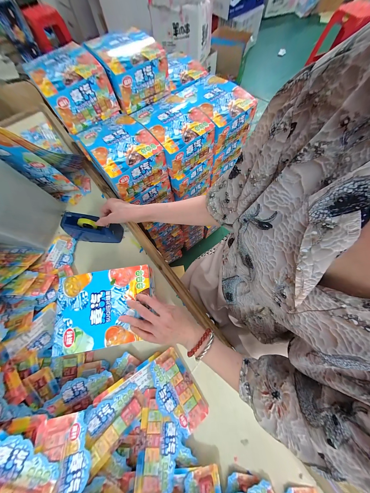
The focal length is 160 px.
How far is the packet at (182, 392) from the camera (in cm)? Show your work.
Endpoints: (154, 360), (198, 425)
Physical span ≈ 16.9 cm
Span in pixels = √((198 - 154)² + (425 - 360)²) = 78 px
Distance from the camera = focal length · physical span / span in pixels = 160 · 16.9 / 78 = 34.7 cm
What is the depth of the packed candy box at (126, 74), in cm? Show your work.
Endpoints: (110, 33), (152, 103)
Physical span ≈ 23.0 cm
Span in pixels = √((152 - 110)² + (103 - 33)²) = 82 px
Distance from the camera = focal length · physical span / span in pixels = 160 · 23.0 / 82 = 44.9 cm
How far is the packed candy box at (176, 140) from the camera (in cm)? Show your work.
Endpoints: (159, 100), (200, 163)
Physical span ≈ 22.5 cm
Span in pixels = √((200 - 159)² + (163 - 100)²) = 75 px
Distance from the camera = focal length · physical span / span in pixels = 160 · 22.5 / 75 = 48.0 cm
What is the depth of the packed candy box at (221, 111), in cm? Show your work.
Endpoints: (204, 77), (242, 137)
Physical span ≈ 22.4 cm
Span in pixels = √((242 - 204)² + (137 - 77)²) = 71 px
Distance from the camera = focal length · physical span / span in pixels = 160 · 22.4 / 71 = 50.5 cm
